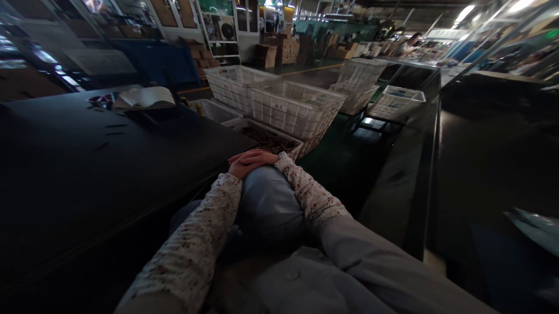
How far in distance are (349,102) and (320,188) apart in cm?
165.3

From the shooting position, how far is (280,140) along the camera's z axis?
104.4 cm

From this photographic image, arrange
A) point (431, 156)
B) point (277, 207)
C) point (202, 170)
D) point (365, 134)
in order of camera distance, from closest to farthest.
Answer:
point (277, 207) → point (202, 170) → point (431, 156) → point (365, 134)

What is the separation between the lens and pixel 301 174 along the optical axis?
347 mm

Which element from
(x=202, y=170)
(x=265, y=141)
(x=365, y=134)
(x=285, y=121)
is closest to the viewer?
(x=202, y=170)

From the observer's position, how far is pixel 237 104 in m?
1.16

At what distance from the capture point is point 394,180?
2.320ft

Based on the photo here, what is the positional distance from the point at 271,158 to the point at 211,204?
0.621 ft

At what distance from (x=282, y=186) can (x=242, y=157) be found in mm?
136

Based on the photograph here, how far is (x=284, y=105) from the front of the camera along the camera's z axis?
2.833ft

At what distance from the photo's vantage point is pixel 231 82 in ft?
3.27

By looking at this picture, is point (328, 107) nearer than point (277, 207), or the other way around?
point (277, 207)

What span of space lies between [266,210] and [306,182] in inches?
4.93

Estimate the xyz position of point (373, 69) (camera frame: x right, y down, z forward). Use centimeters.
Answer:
(87.4, -106.6, 124.8)

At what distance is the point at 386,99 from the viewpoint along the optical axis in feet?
5.16

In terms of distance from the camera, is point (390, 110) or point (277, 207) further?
point (390, 110)

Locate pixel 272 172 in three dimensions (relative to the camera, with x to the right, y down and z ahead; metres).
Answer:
(-0.011, 0.048, 0.328)

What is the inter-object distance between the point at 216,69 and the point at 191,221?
5.115 feet

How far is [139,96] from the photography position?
0.53 m

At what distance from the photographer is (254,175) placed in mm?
323

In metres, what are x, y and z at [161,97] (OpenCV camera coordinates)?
(-0.460, -0.316, 0.545)

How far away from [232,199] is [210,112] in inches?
56.78

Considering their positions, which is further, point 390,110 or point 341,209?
point 390,110
